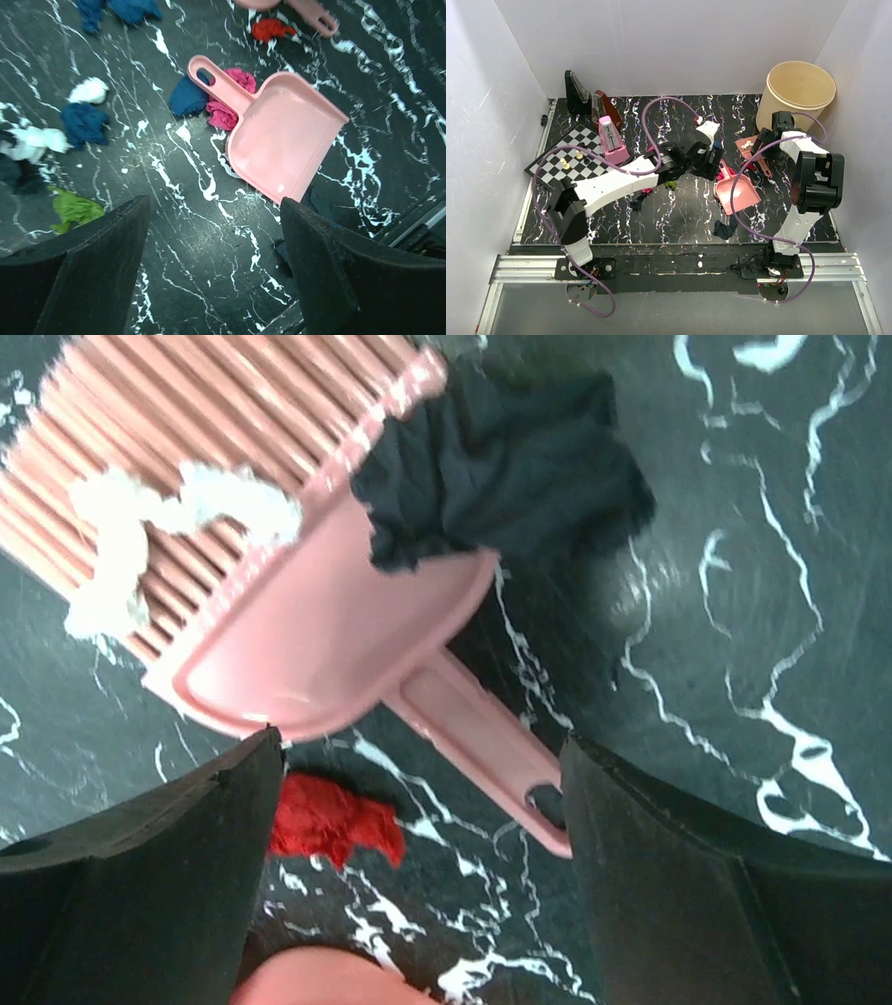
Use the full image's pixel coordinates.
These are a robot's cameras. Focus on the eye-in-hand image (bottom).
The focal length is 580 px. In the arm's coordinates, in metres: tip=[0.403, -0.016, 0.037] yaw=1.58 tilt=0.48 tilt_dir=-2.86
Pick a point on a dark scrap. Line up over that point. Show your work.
Dark scrap: pixel (512, 464)
Where the gripper would land: (426, 716)
Gap right in the image ≈ 0.020 m
Gap up in the image ≈ 0.069 m
Image right, in the arm's axes = (cos(yaw), sin(yaw)) = (cos(1.58), sin(1.58)) = (-0.009, 1.000)
Image up, in the arm's axes = (-sin(yaw), cos(yaw)) = (-1.000, -0.009)
Move = gap right * image right + gap up * image up = 0.020 * (-0.009, 1.000) + 0.069 * (-1.000, -0.009) = (-0.069, 0.019) m
New position = tip + move = (0.403, -0.016) + (-0.069, 0.019) = (0.334, 0.003) m
Length of the move = sqrt((-0.069)^2 + 0.019^2) = 0.072 m
Already lined up (within 0.02 m)? 0.072 >= 0.02, so no
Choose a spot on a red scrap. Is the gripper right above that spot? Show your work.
Red scrap: pixel (328, 824)
Where the gripper would land: (426, 716)
Gap right in the image ≈ -0.029 m
Gap up in the image ≈ -0.037 m
Image right, in the arm's axes = (cos(yaw), sin(yaw)) = (cos(1.58), sin(1.58)) = (-0.009, 1.000)
Image up, in the arm's axes = (-sin(yaw), cos(yaw)) = (-1.000, -0.009)
Move = gap right * image right + gap up * image up = -0.029 * (-0.009, 1.000) + (-0.037) * (-1.000, -0.009) = (0.037, -0.029) m
New position = tip + move = (0.403, -0.016) + (0.037, -0.029) = (0.440, -0.045) m
Length of the move = sqrt(0.037^2 + (-0.029)^2) = 0.047 m
Lined up (within 0.02 m)? 0.047 >= 0.02, so no
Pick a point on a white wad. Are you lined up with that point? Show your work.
White wad: pixel (174, 523)
Where the gripper would land: (426, 716)
Gap right in the image ≈ -0.058 m
Gap up in the image ≈ 0.055 m
Image right, in the arm's axes = (cos(yaw), sin(yaw)) = (cos(1.58), sin(1.58)) = (-0.009, 1.000)
Image up, in the arm's axes = (-sin(yaw), cos(yaw)) = (-1.000, -0.009)
Move = gap right * image right + gap up * image up = -0.058 * (-0.009, 1.000) + 0.055 * (-1.000, -0.009) = (-0.054, -0.058) m
New position = tip + move = (0.403, -0.016) + (-0.054, -0.058) = (0.349, -0.074) m
Length of the move = sqrt((-0.054)^2 + (-0.058)^2) = 0.079 m
Lined up (within 0.02 m)? 0.079 >= 0.02, so no
